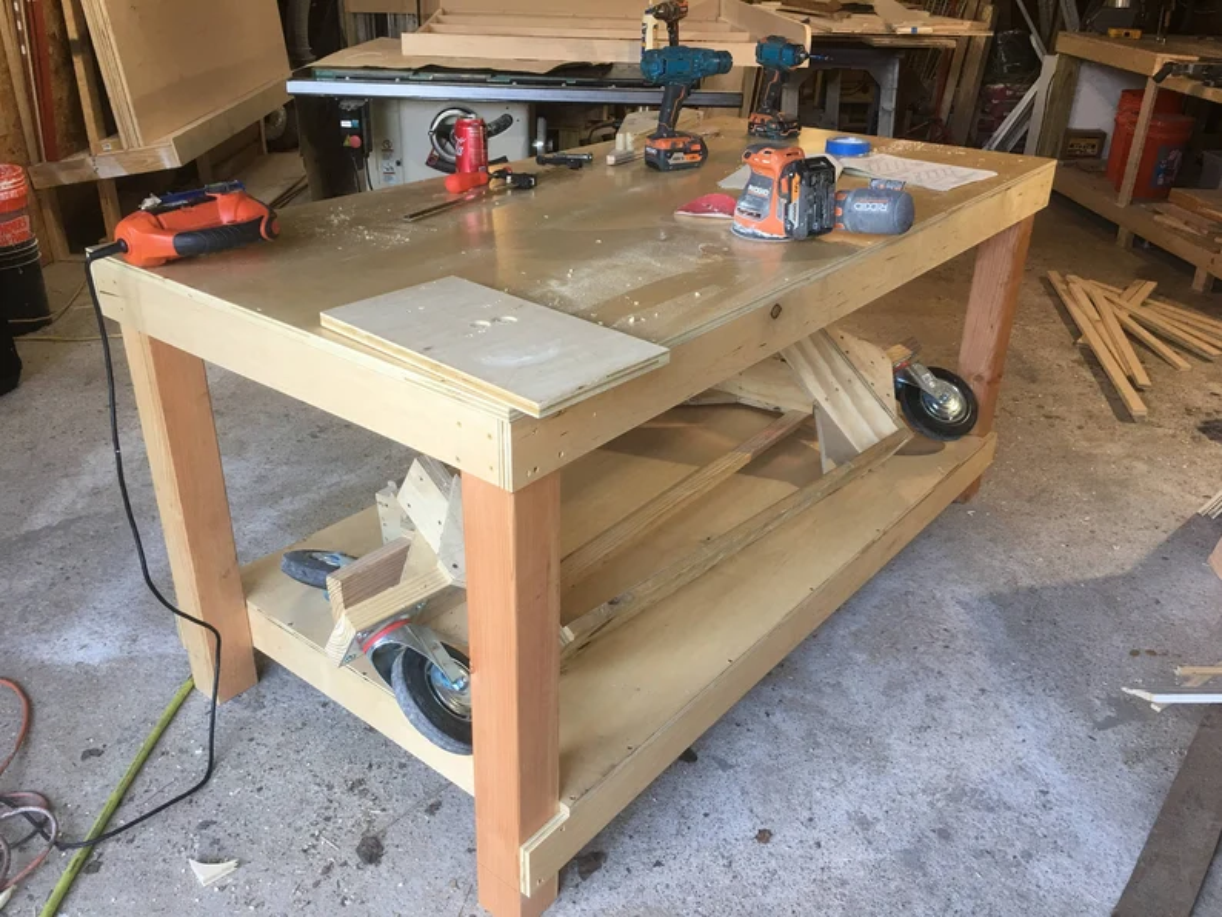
camera to the plywood scrap on benchtop at (497, 345) distance pls
1. 454 cm 2. 227 cm
2
Report the depth value at the cordless drill at (673, 97).
1. 177 cm 2. 360 cm
2
which is deeper the point at (100, 650) or the point at (425, 657)
1. the point at (425, 657) 2. the point at (100, 650)
2
Find the distance between the lower shelf of workbench at (674, 634) and the plywood scrap on benchtop at (497, 345).
1. 60 cm 2. 95 cm
2
What's the depth of the plywood workbench top at (550, 266) in this frame?
1. 269 cm 2. 522 cm
1
What's the 3D distance the cordless drill at (673, 97) to the point at (416, 783)?
1. 352 cm 2. 179 cm
2
